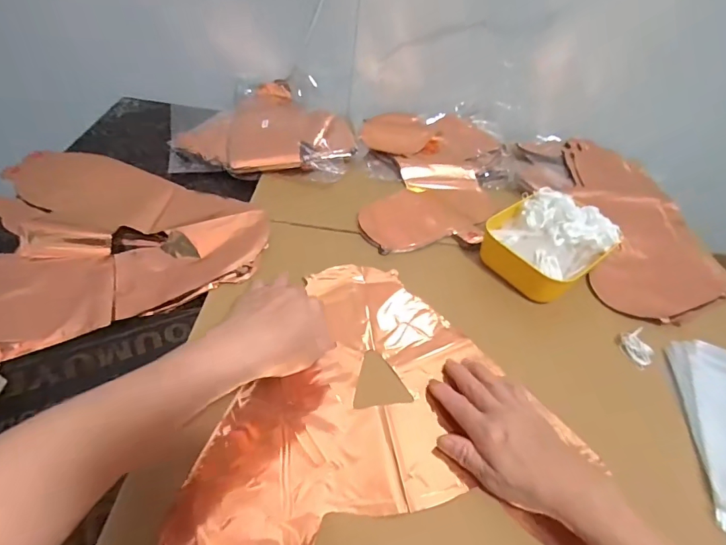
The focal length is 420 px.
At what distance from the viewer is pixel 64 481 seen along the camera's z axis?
252 millimetres

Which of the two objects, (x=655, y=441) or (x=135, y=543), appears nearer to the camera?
(x=135, y=543)

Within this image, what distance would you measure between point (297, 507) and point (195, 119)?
69.5 centimetres

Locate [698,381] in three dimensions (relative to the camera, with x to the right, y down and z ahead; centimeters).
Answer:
(38.6, 12.5, 47.8)

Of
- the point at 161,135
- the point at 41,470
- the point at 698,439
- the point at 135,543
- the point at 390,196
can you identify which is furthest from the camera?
the point at 161,135

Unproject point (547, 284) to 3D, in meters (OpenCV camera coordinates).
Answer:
(0.232, 0.016, 0.525)

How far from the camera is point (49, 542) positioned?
0.813ft

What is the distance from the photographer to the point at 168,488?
348 mm

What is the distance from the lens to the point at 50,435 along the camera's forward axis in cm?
24.4

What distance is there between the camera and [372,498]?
365 mm

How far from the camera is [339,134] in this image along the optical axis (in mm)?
759

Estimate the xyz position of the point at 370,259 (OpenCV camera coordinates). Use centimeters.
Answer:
(1.0, -1.8, 59.0)

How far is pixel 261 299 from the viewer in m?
0.360

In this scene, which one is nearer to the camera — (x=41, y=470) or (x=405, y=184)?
(x=41, y=470)

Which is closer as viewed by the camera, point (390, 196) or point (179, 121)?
point (390, 196)

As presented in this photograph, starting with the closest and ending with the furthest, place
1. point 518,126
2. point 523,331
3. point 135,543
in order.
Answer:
point 135,543 → point 523,331 → point 518,126

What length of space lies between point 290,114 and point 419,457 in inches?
25.05

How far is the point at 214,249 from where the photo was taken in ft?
1.837

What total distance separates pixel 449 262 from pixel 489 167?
0.265m

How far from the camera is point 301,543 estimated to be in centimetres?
33.2

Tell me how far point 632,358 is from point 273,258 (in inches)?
18.30

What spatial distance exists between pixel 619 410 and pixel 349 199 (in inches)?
17.58

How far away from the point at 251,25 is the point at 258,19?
0.065 feet
